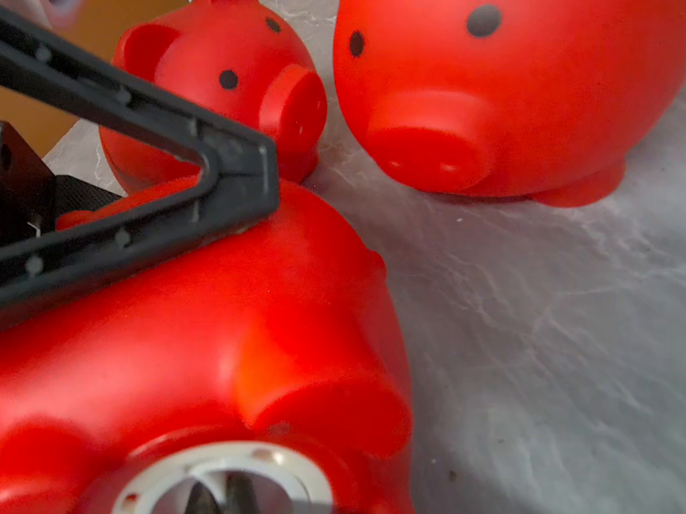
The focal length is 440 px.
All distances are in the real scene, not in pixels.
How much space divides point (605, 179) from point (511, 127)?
54 millimetres

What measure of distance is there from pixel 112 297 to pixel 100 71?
1.58 inches

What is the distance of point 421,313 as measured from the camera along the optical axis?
0.563ft

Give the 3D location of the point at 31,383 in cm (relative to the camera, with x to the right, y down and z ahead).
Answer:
(-5.6, 2.2, 6.8)

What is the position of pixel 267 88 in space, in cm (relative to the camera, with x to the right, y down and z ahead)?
(-3.1, -6.4, 17.5)

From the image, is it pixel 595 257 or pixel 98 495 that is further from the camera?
pixel 595 257

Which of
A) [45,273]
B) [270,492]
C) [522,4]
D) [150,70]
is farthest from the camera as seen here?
[150,70]

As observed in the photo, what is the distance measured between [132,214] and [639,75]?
12.8cm

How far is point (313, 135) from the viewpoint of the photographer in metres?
0.196

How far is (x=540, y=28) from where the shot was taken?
121 mm

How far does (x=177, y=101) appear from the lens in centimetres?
8.1

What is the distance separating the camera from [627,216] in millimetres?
170

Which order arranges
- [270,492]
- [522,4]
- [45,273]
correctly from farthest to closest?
1. [522,4]
2. [270,492]
3. [45,273]

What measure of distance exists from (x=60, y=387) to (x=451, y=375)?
119 millimetres

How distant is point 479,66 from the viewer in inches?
4.97

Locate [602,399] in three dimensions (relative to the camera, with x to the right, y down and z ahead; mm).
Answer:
(65, 35, 139)

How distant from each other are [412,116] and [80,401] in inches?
4.37

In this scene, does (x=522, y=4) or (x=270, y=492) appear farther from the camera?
(x=522, y=4)

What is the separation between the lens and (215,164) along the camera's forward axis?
3.34 inches

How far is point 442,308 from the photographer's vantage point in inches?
6.71

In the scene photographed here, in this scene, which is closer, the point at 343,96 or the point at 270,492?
the point at 270,492

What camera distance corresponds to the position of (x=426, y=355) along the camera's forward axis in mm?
161

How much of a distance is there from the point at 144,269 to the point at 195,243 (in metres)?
0.011
